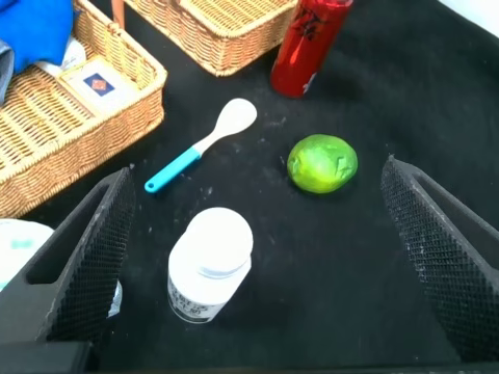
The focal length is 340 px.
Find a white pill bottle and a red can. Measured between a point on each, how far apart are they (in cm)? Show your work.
White pill bottle: at (209, 265), depth ≈ 19.2 cm
Red can: at (310, 47), depth ≈ 40.2 cm
Gap across the image ≈ 23.8 cm
Depth gap = 40.2 − 19.2 = 21.0 cm
Total distance = √(gap across the image² + depth gap²) = √(23.8² + 21.0²) = 31.7 cm
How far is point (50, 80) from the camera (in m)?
0.400
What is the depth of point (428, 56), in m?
0.574
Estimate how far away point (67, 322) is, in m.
0.073
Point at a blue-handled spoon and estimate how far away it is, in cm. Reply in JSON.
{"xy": [202, 145], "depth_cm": 39.5}
